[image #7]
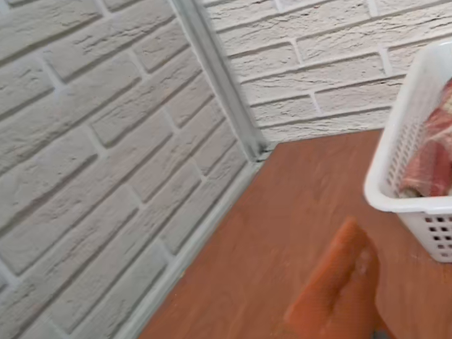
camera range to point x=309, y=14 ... 62.3 centimeters
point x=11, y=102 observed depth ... 53.5 centimeters
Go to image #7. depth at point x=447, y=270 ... 37.5 centimeters
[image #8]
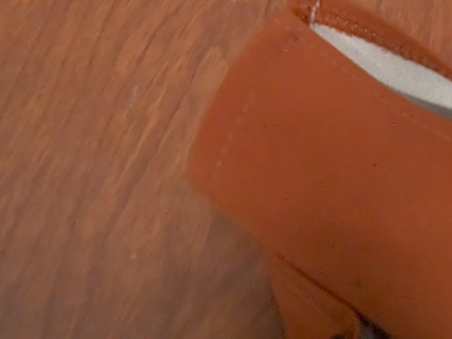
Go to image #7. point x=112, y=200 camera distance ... 61.6 centimeters
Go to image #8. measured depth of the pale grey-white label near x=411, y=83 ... 12.5 centimeters
